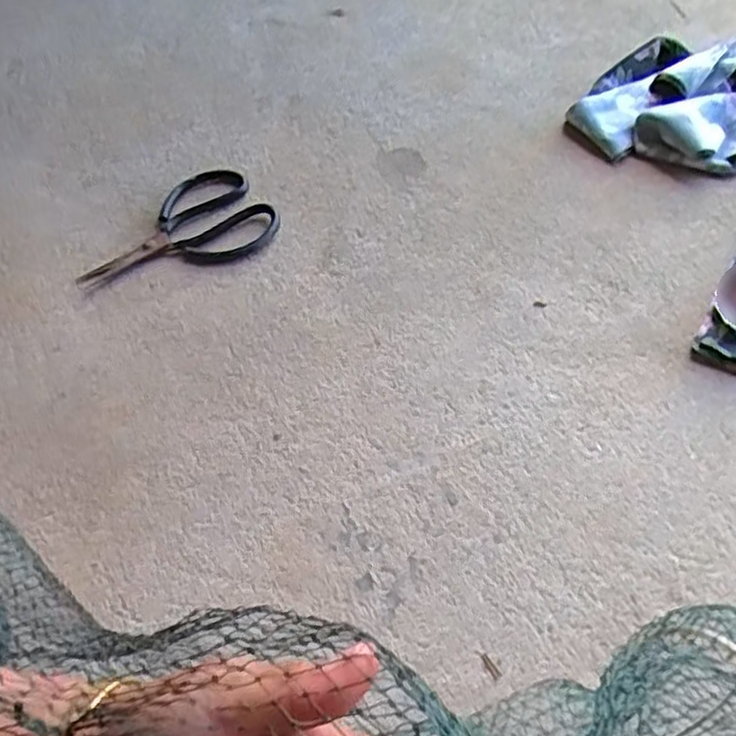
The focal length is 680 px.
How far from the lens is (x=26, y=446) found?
0.518m

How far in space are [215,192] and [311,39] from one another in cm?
31.3

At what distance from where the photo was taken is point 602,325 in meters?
0.588

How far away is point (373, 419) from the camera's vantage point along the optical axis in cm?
53.5

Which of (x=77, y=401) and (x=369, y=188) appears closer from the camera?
(x=77, y=401)

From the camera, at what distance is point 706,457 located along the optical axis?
1.686ft

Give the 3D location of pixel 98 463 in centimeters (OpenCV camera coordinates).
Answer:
(-20.3, 7.2, 51.0)

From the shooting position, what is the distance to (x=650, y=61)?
2.496ft

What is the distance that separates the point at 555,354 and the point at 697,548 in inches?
7.20

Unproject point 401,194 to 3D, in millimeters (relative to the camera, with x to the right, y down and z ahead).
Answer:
(34, -175, 685)

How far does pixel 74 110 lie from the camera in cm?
73.9

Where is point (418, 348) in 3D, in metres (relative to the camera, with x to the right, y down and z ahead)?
(0.043, -0.016, 0.574)

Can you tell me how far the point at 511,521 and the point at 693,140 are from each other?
441 millimetres

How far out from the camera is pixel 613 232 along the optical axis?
2.133ft

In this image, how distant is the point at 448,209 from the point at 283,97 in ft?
0.838

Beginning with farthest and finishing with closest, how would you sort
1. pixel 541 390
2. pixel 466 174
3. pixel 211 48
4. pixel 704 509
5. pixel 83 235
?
1. pixel 211 48
2. pixel 466 174
3. pixel 83 235
4. pixel 541 390
5. pixel 704 509

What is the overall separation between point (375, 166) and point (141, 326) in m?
0.298

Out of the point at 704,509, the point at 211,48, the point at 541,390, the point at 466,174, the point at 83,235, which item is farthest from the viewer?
the point at 211,48

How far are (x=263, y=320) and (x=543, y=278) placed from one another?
0.834ft

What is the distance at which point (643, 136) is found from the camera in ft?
2.307

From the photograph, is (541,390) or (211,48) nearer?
(541,390)

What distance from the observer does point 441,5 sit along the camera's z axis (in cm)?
89.1
